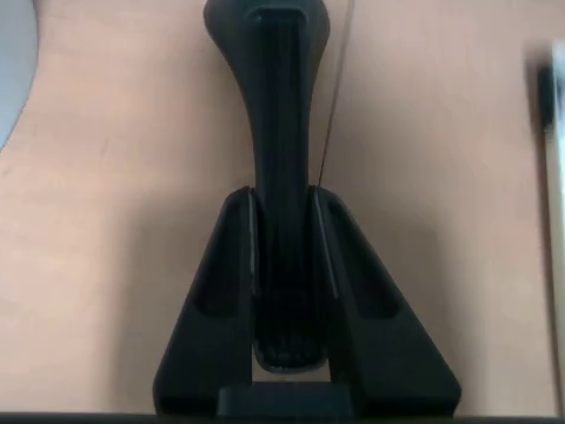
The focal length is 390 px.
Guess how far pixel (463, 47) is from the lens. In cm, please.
18cm

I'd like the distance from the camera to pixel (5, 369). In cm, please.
12cm

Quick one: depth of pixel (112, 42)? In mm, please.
169mm

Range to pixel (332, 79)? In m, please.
0.17m

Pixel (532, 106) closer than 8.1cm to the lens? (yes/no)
no

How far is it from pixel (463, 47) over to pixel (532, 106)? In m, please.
0.04m

